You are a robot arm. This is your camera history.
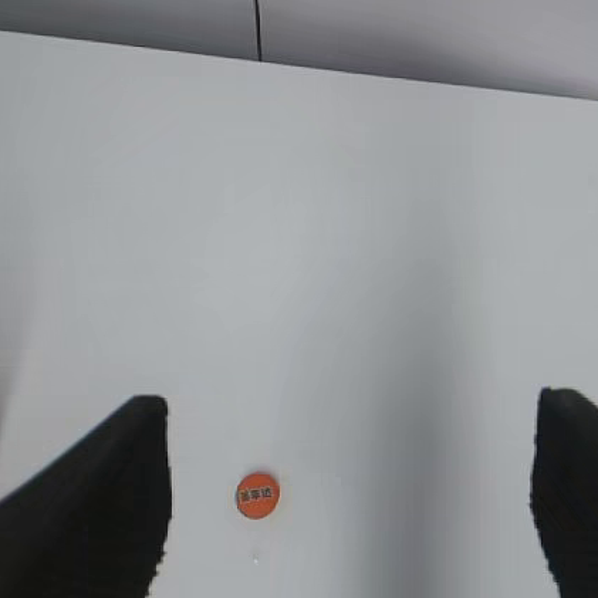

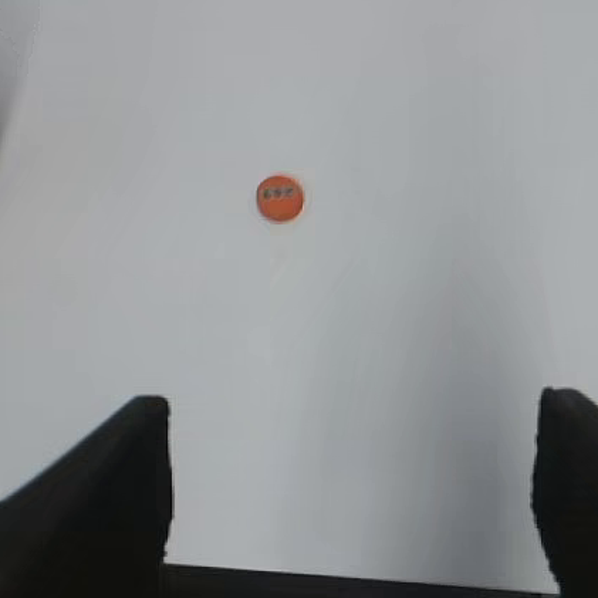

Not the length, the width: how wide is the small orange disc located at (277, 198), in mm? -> 31 mm
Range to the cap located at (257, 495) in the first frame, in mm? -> 486 mm
